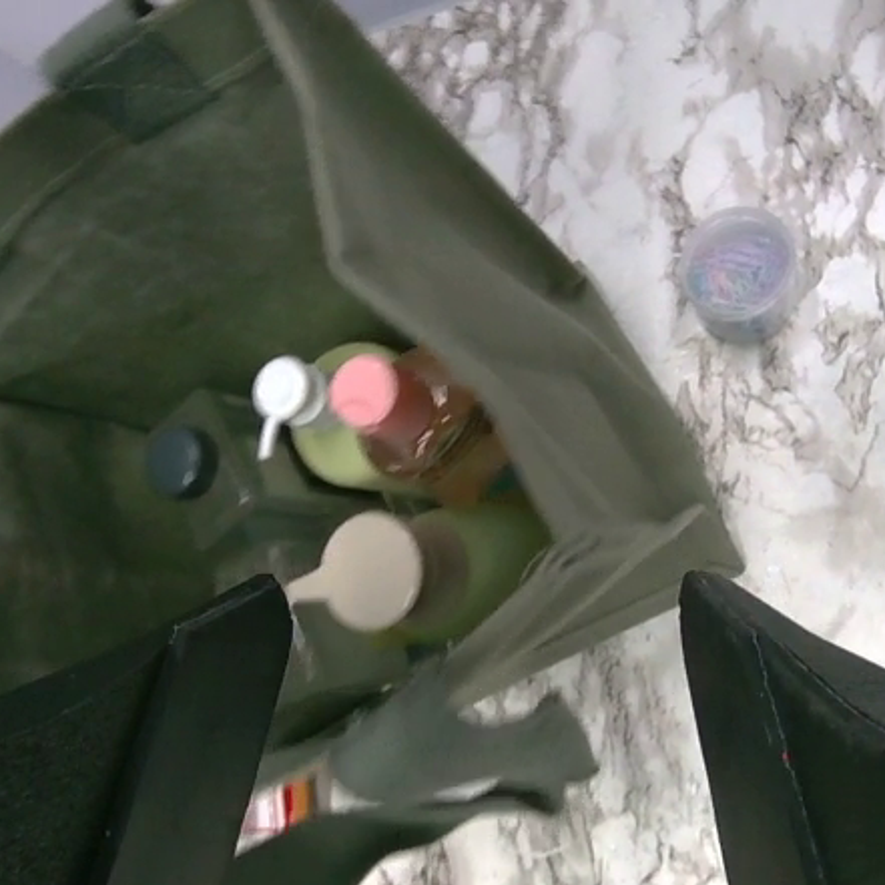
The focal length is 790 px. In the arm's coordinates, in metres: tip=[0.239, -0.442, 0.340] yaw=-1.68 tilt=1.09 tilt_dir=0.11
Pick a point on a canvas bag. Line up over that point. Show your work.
Canvas bag: pixel (229, 195)
Going straight down, the gripper lands at: (547, 596)
Error right in the picture ≈ -0.145 m
Error up in the picture ≈ 0.157 m
Picture right, in the arm's axes = (cos(yaw), sin(yaw)) = (cos(-1.68), sin(-1.68)) = (-0.109, -0.994)
Picture up, in the arm's axes = (-sin(yaw), cos(yaw)) = (0.994, -0.109)
Move = error right × picture right + error up × picture up = -0.145 × (-0.109, -0.994) + 0.157 × (0.994, -0.109) = (0.172, 0.127) m
Goal = tip + move = (0.239, -0.442) + (0.172, 0.127) = (0.411, -0.315) m
Length of the move = √(0.172² + 0.127²) = 0.214 m
Lined up before moving (within 0.02 m)? 0.214 ≥ 0.02, so no
